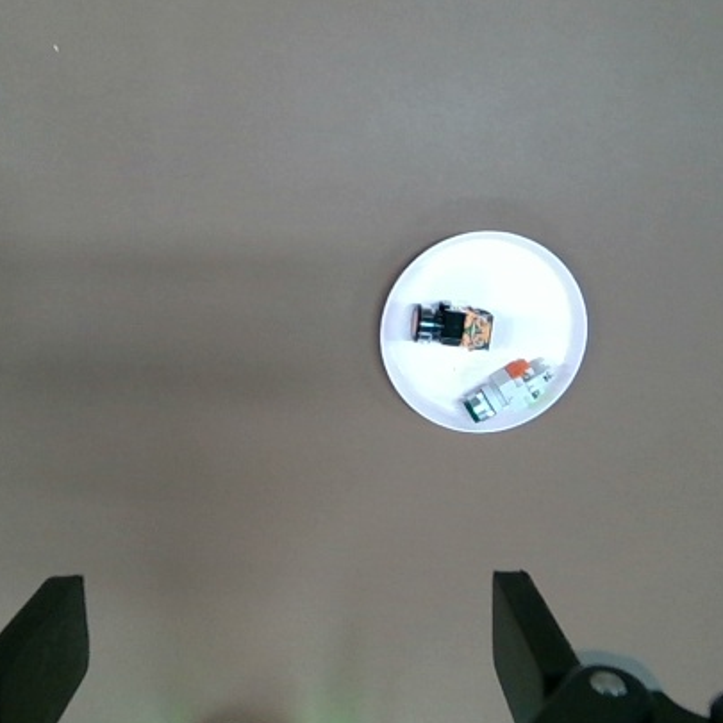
Q1. width check, the white plate at (502, 274) vs 39 cm: is it wider
Return a boolean.
A1. false

Q2. How far from the camera would you say the white plate at (502, 274) is?
A2. around 61.4 cm

